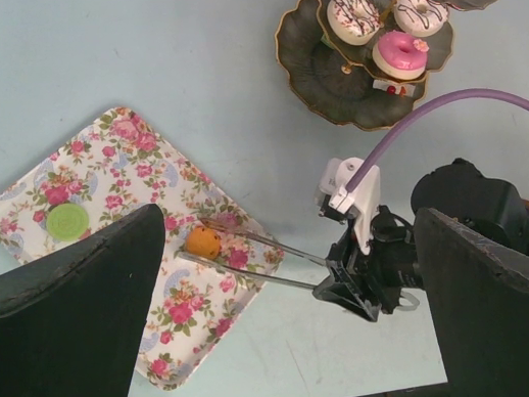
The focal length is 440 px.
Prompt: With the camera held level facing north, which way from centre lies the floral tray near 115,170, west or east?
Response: west

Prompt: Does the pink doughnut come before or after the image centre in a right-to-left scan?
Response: before

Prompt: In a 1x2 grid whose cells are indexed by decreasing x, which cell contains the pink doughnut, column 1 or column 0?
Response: column 0

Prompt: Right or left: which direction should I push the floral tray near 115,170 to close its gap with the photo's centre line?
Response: right

